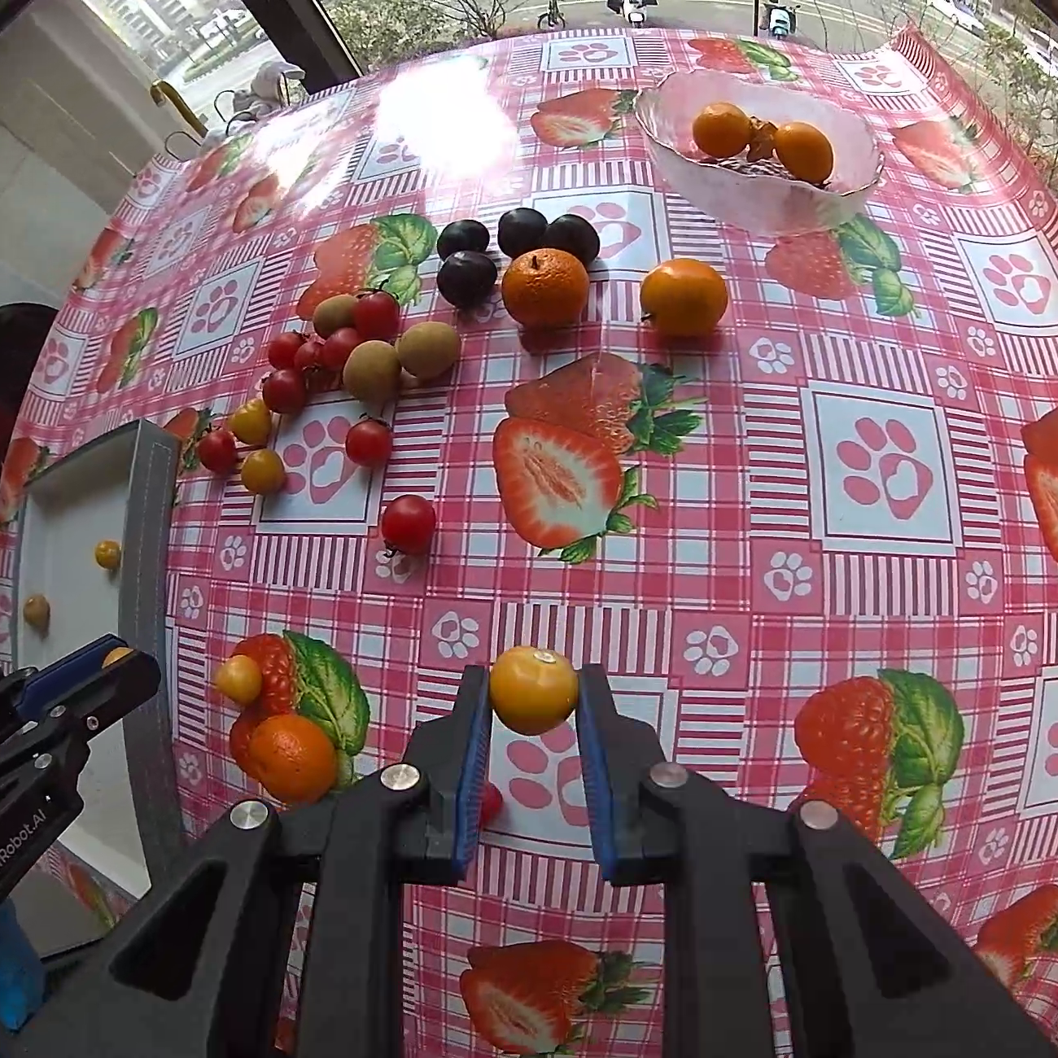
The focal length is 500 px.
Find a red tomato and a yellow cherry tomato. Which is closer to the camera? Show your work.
Red tomato: pixel (409, 519), depth: about 19.0 cm
Yellow cherry tomato: pixel (531, 681), depth: about 11.2 cm
Compare the depths: 11.2 < 19.0
Closer: yellow cherry tomato
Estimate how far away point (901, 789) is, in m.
0.15
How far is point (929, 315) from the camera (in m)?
0.17
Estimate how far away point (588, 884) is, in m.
0.17
